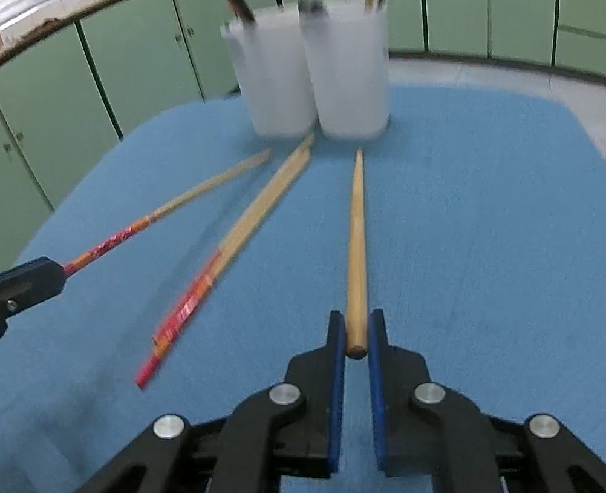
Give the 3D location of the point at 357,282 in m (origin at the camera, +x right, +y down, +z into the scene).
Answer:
(0.021, 0.014, 0.140)

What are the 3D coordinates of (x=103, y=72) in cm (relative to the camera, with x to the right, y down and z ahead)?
(-84.7, -68.8, 124.1)

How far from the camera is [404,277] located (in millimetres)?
215

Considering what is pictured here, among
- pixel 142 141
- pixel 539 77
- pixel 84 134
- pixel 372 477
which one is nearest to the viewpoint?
pixel 372 477

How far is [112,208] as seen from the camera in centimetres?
35.4

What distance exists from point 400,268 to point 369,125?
6.52 inches

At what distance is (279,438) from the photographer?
0.228ft

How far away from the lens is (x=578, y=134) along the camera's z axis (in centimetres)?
28.2

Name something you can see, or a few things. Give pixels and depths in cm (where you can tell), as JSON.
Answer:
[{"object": "plain wooden stick", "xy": [356, 235]}, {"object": "cups", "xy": [348, 72], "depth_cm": 28.9}]

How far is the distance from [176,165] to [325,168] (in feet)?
0.568

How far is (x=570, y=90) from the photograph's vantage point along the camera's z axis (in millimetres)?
1368

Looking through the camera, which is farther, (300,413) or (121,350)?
(121,350)

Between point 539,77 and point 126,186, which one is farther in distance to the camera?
point 539,77

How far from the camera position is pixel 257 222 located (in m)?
0.276

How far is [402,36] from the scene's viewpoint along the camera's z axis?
1835 millimetres

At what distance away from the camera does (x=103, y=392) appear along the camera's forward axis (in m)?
0.200

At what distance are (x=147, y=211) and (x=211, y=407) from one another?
21.1 cm

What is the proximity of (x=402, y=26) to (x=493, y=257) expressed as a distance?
2.064 meters
